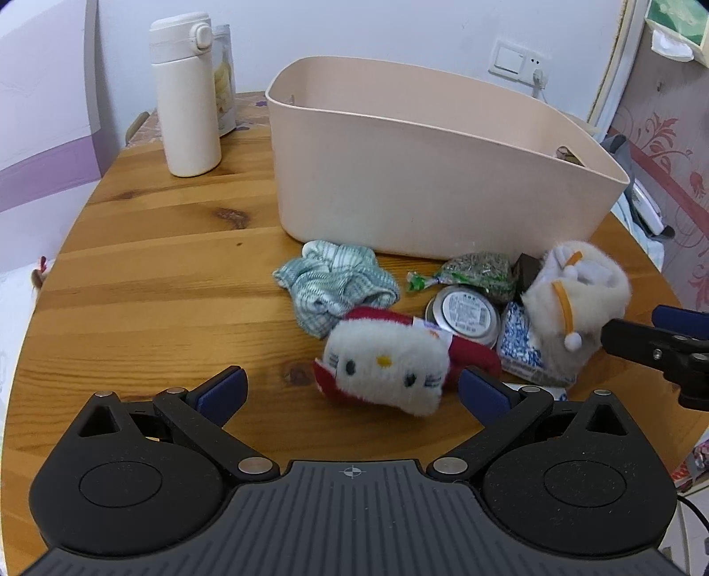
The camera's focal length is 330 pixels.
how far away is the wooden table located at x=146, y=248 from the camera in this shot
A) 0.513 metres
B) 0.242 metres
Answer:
B) 0.242 metres
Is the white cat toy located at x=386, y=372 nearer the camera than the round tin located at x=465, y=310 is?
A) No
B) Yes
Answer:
B) Yes
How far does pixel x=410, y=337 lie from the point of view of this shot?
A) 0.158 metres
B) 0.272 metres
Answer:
A) 0.158 metres
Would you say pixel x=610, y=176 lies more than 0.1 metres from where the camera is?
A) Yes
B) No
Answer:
A) Yes
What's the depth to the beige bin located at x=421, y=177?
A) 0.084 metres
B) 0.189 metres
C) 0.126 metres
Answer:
B) 0.189 metres
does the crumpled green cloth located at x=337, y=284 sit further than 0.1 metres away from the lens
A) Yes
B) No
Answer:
A) Yes
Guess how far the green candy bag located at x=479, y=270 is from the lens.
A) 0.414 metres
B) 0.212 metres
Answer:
B) 0.212 metres
